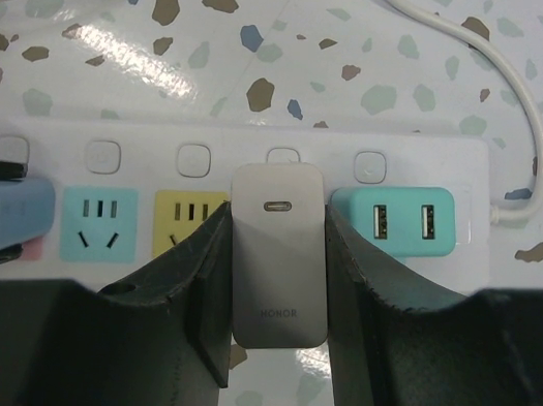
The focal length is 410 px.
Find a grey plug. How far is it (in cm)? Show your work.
Position in the image: (276, 262)
Endpoints: (277, 164), (280, 347)
Size in the image = √((280 − 277)² + (347 − 164)²) = 183 px
True size ≈ 5.5 cm
Distance = focal length × true size / size in the image = 410 × 5.5 / 183 = 12.3 cm
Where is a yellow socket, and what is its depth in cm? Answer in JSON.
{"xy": [181, 216], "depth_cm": 18.7}
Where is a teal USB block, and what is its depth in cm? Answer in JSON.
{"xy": [395, 220], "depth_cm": 14.9}
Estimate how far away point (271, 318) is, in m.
0.120
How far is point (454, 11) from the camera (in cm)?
23.3
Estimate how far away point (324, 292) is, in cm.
12.2
